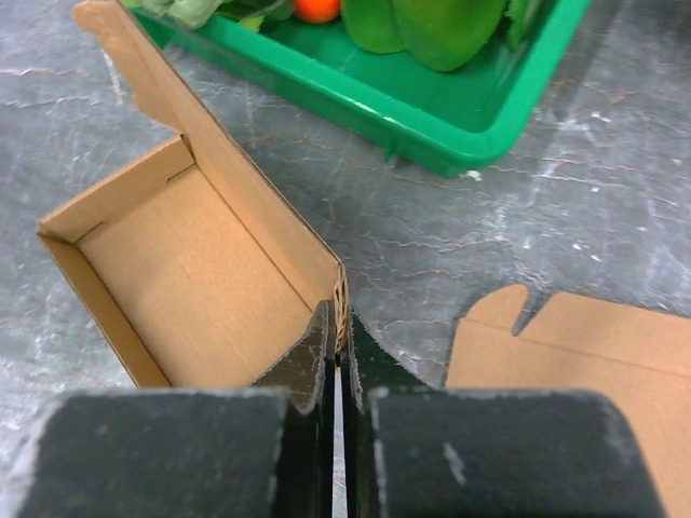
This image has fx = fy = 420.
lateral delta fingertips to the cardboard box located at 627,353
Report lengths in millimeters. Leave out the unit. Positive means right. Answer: 139
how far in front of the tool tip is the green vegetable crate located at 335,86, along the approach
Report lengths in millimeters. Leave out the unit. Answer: 85
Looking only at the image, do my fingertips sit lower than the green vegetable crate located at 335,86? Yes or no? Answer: Yes.
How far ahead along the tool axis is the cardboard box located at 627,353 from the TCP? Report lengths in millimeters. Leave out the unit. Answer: 10
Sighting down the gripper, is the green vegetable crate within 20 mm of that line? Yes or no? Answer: No.
